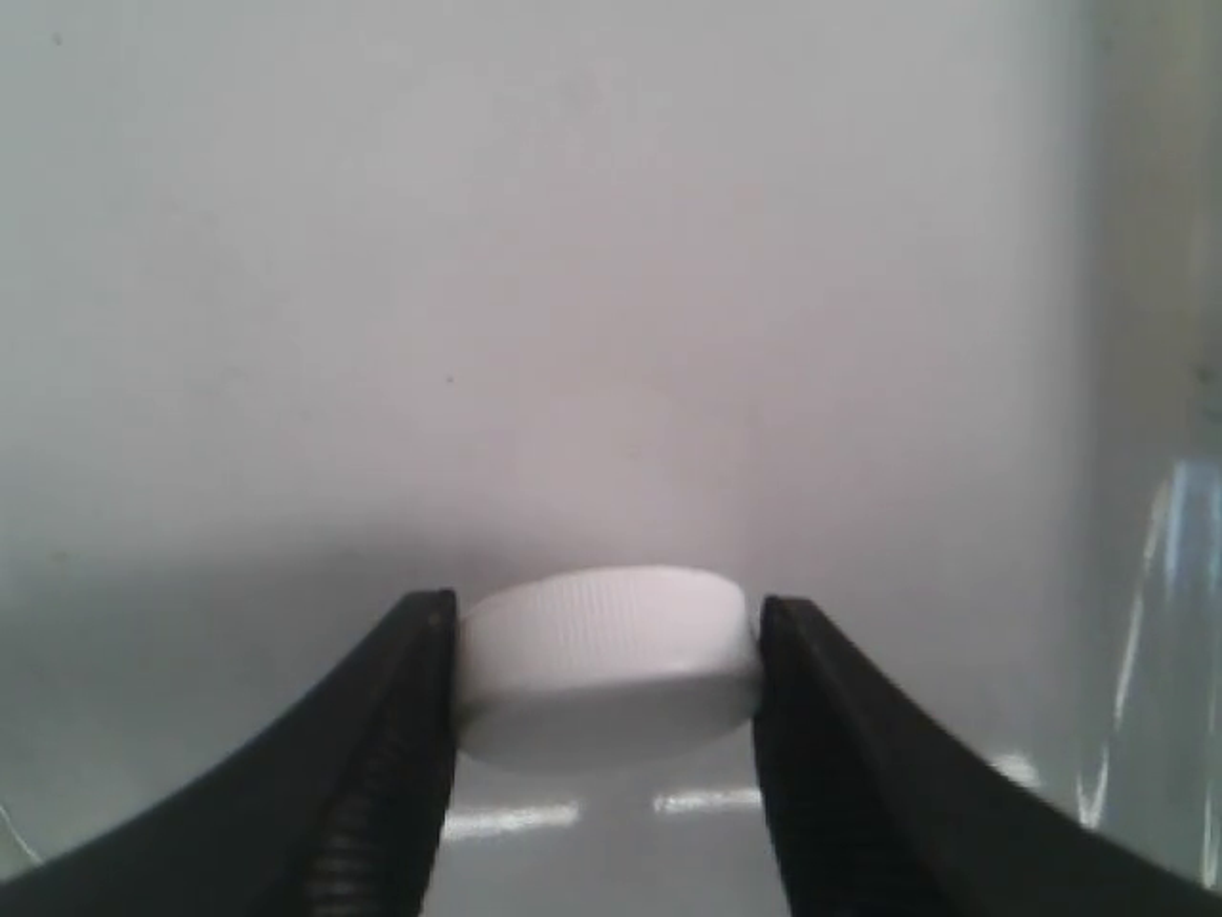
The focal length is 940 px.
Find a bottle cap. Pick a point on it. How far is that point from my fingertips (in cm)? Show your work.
Where the fingertips would meet: at (620, 666), depth ~ 12.0 cm
Bottle cap: at (608, 665), depth ~ 9.7 cm
Ahead = object depth - fingertip depth = 9.7 - 12.0 = -2.3 cm
Right of the fingertips ~ -0.2 cm
Down from the fingertips ~ -0.6 cm
Straight-line distance = sqrt(ahead**2 + right**2 + down**2) = sqrt((-2.3)**2 + (-0.2)**2 + (-0.6)**2) = 2.4 cm
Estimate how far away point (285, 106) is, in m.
0.108
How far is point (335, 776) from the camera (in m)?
0.075
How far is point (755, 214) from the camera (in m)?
0.109
